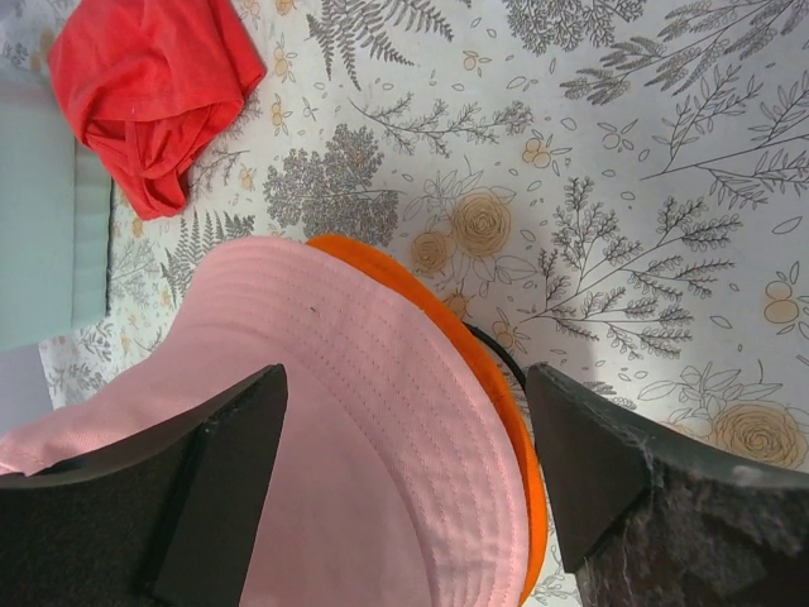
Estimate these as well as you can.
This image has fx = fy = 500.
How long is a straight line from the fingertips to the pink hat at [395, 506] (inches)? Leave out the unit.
2.4
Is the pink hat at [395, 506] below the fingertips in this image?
yes
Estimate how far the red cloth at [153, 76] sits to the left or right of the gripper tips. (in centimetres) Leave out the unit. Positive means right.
-20.5
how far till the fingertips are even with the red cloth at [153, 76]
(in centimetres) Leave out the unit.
31.2
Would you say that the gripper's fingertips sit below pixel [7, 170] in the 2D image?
yes
